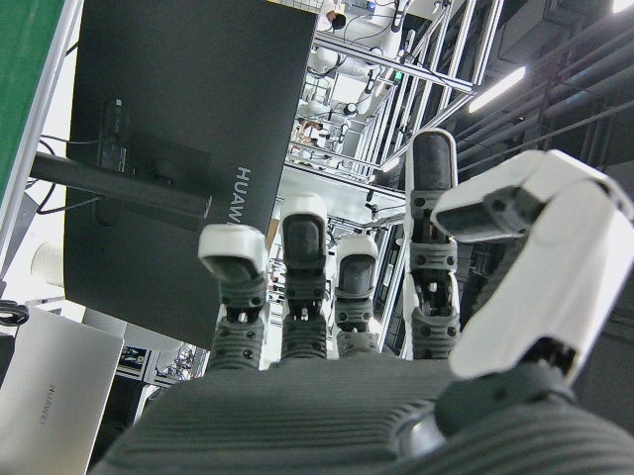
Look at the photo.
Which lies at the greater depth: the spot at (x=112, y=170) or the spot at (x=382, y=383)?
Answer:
The spot at (x=112, y=170).
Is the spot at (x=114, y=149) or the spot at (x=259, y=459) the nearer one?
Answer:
The spot at (x=259, y=459).
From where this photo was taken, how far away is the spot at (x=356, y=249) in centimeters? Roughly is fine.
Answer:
20 cm.
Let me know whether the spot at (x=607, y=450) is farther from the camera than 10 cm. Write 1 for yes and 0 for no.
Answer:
0
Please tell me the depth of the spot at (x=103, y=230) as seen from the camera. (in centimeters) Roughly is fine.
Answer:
72 cm.
